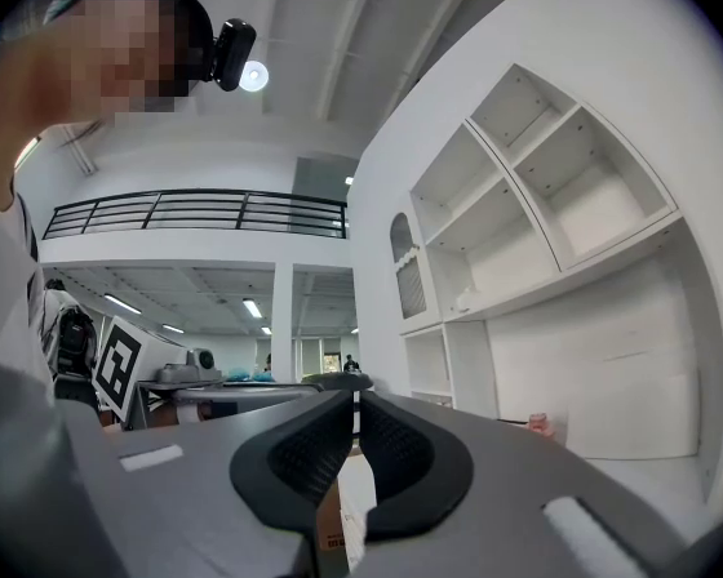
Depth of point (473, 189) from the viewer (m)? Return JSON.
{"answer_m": 0.80}
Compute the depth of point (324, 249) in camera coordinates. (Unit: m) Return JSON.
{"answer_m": 2.53}
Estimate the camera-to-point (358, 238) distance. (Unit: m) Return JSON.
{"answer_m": 2.39}
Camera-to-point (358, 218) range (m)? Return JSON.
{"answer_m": 2.44}
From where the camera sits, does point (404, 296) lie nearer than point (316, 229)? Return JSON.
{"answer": true}
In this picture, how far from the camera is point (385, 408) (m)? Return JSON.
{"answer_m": 0.09}
